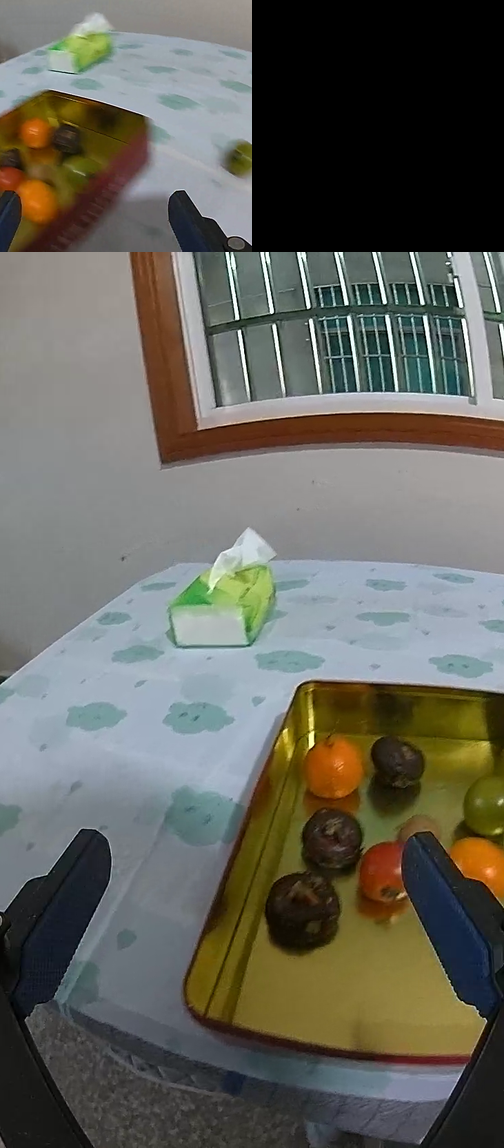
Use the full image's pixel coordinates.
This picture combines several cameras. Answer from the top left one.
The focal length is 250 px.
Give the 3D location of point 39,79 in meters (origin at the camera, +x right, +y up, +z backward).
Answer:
(-0.185, 0.102, -0.504)

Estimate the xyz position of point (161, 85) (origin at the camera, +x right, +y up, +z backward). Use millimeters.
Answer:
(63, 71, -429)

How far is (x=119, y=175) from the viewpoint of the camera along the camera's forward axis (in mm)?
215

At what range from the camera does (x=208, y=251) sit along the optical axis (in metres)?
0.073

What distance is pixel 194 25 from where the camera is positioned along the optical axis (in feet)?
2.717

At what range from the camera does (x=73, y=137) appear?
28.4cm

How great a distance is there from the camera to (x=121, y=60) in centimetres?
55.4

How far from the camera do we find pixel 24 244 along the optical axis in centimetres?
13.8

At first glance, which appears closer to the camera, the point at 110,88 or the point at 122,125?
the point at 122,125

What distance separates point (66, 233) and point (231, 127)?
24.9cm

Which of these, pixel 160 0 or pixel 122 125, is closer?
pixel 122 125

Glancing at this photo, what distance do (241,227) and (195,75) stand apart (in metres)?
0.325

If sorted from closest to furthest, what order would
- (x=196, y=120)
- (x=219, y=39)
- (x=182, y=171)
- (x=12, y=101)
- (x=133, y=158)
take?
1. (x=133, y=158)
2. (x=182, y=171)
3. (x=196, y=120)
4. (x=12, y=101)
5. (x=219, y=39)

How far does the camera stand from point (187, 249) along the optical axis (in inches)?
3.44

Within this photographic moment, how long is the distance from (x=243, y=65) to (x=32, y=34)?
1.433 metres

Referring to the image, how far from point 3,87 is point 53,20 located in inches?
38.70

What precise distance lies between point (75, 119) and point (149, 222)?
17.7 cm

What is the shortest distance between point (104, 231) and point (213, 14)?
0.805 meters

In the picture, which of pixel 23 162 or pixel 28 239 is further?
pixel 23 162

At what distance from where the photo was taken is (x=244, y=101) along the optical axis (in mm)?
368

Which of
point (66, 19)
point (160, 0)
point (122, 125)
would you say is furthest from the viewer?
point (66, 19)

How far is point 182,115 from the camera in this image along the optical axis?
0.347 meters

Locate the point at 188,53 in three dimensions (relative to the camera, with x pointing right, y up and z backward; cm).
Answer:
(15.2, 17.2, -56.2)
